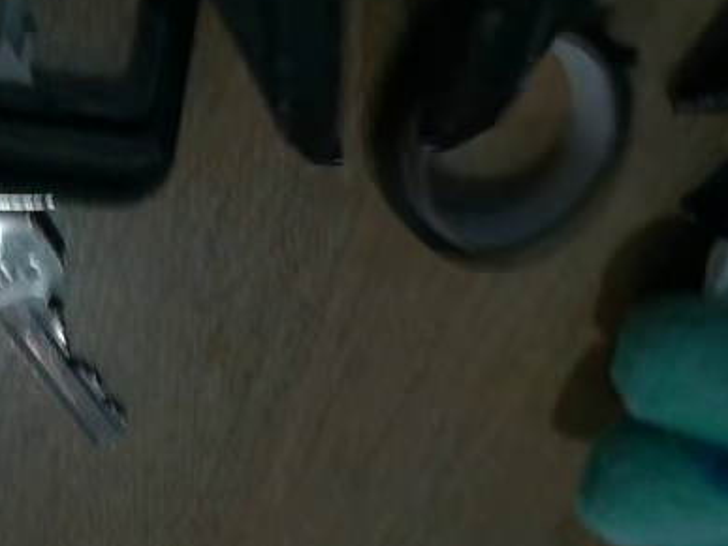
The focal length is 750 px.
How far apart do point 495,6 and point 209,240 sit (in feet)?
0.26

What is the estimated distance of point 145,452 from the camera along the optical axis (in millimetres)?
161

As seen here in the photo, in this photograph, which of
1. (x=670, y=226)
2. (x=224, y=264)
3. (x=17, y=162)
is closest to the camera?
(x=17, y=162)

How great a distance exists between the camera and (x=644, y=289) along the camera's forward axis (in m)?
0.19

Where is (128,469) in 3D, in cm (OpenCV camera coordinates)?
(-5.2, 4.3, 16.1)

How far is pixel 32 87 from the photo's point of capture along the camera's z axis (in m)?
0.11

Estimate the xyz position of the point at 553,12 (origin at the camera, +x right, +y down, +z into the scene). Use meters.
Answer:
(0.019, -0.027, 0.078)

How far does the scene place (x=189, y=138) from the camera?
128mm

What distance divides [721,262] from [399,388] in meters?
0.08

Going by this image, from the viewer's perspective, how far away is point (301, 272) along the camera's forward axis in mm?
151

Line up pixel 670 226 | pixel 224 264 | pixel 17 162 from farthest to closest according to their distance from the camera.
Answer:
pixel 670 226, pixel 224 264, pixel 17 162

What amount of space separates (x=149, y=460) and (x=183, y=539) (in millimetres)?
29

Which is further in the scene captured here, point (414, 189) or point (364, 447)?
point (364, 447)

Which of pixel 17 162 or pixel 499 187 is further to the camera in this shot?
pixel 499 187

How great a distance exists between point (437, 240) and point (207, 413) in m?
0.06

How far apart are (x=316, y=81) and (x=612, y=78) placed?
0.08 meters

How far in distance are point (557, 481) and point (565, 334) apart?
5.3cm

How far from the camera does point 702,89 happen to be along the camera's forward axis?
0.15 meters

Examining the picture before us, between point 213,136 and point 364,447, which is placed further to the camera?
point 364,447

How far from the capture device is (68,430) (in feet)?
0.49

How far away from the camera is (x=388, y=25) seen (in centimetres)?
13.1

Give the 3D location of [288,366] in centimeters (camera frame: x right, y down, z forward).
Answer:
(-1.7, 2.0, 16.3)

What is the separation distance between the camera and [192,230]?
138 mm
